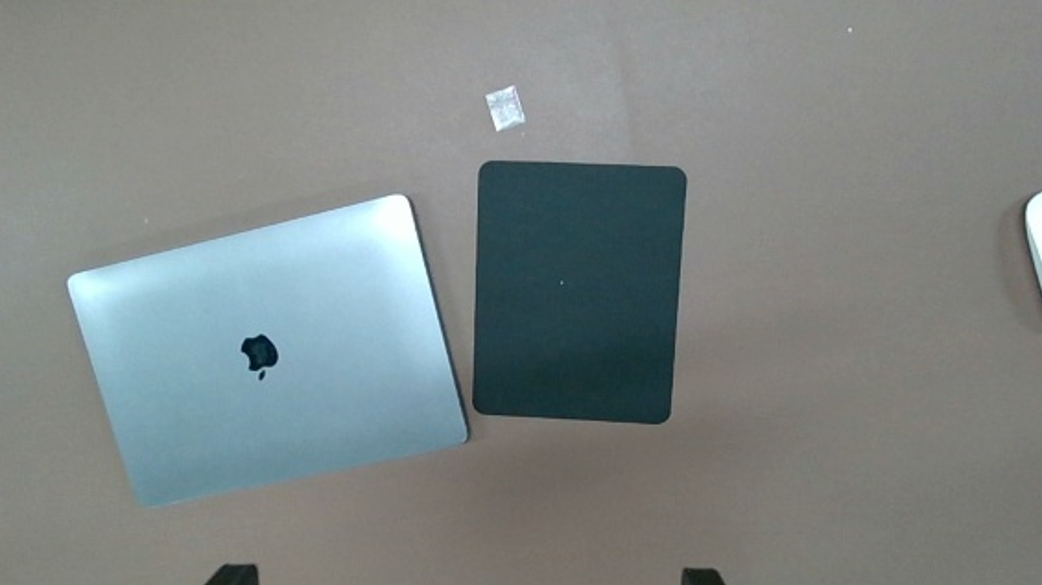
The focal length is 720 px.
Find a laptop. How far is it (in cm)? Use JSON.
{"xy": [272, 353], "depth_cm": 58.9}
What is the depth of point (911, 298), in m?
0.557
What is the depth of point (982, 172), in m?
0.539
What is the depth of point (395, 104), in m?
0.565
